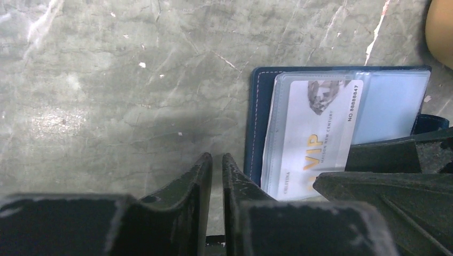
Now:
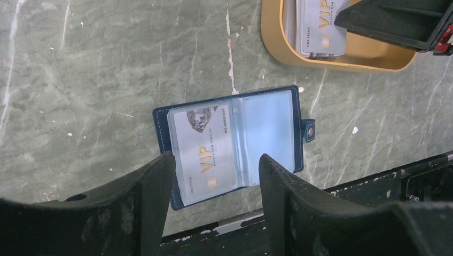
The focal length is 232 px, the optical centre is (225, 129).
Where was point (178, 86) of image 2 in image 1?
[305, 43]
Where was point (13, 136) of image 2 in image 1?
[60, 40]
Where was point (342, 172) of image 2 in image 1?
hidden
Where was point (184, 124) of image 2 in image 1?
[300, 98]
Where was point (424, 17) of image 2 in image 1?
out of view
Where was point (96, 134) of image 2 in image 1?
[178, 77]
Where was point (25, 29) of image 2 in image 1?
out of view
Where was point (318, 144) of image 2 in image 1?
hidden
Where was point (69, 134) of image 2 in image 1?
[142, 65]
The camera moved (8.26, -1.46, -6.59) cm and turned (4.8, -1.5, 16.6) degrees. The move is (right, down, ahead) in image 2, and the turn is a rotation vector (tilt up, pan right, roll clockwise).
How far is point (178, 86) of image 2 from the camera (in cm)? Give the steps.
Same point in image 1: (305, 43)
Lens distortion: small
Corrected for the turn = (305, 43) rotated by (-4.8, 1.5, -16.6) degrees = (285, 44)
Disparity in x = 285 - 178 = 107 px
Pixels from centre = 285 - 225 = 60 px
Depth = (focal length × move right - pixels from centre × move ahead) / disparity = (232 × 8.26 - 60 × (-6.59)) / 107 = (1916.32 - (-395.4)) / 107 = 2311.72 / 107 = 21.6 cm
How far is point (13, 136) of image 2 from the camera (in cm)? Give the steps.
Same point in image 1: (60, 40)
Lens distortion: small
Corrected for the turn = (60, 40) rotated by (-4.8, 1.5, -16.6) degrees = (57, 110)
Disparity in x = 57 - 13 = 44 px
Pixels from centre = 57 - 225 = -168 px
Depth = (focal length × move right - pixels from centre × move ahead) / disparity = (232 × 8.26 - (-168) × (-6.59)) / 44 = (1916.32 - 1107.12) / 44 = 809.2 / 44 = 18.4 cm
